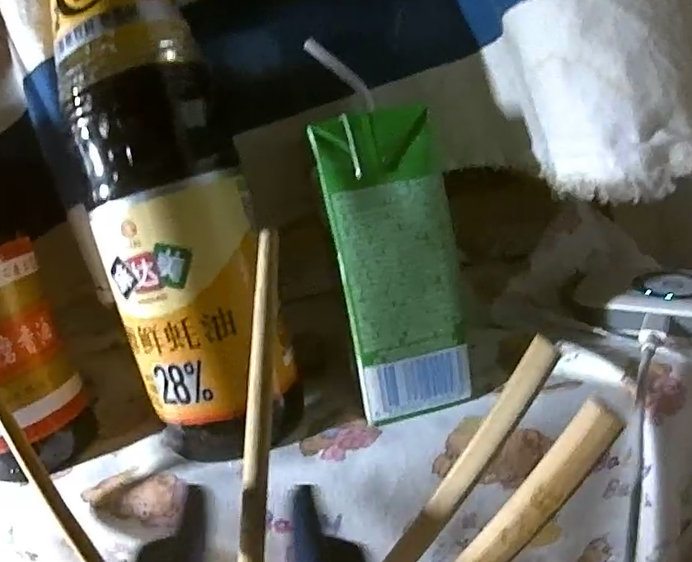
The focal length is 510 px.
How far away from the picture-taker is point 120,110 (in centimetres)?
15.0

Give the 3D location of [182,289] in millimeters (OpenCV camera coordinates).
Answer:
(-53, 2, 158)

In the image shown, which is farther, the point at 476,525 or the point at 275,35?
the point at 275,35

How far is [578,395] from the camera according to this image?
6.79 inches

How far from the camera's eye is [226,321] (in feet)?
0.54

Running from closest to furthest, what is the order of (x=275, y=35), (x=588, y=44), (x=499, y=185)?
1. (x=588, y=44)
2. (x=275, y=35)
3. (x=499, y=185)

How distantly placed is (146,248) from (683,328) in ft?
0.69

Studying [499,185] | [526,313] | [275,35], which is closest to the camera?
[275,35]

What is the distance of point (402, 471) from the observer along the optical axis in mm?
165

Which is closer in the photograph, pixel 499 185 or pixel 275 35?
pixel 275 35

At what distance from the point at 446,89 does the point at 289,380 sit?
140mm

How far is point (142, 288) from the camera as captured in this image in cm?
15.9

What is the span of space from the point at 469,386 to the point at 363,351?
0.04 meters

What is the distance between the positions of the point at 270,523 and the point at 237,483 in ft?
0.06

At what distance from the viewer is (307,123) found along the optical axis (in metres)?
0.21

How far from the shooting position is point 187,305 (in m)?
0.16

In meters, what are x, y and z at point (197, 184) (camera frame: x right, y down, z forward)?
(-0.047, -0.032, 0.158)

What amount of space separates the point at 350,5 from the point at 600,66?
0.12 m

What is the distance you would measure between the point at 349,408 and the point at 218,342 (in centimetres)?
6.1

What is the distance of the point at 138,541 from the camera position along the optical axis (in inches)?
6.18

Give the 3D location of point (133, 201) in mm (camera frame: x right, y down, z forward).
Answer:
(-68, -28, 153)

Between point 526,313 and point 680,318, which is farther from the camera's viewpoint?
point 526,313

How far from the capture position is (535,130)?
15.8 cm
